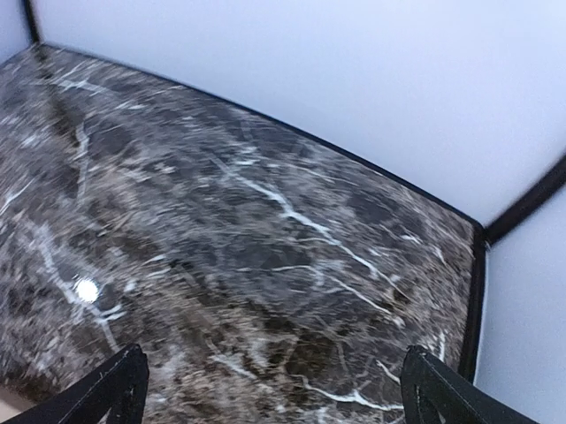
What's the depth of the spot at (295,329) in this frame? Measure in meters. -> 0.299 meters
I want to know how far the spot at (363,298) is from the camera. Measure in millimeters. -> 331 millimeters
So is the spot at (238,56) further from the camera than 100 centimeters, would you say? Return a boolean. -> false
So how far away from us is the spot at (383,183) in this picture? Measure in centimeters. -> 44.1 centimeters
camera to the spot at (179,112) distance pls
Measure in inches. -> 17.9 inches
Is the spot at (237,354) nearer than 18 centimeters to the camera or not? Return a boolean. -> false
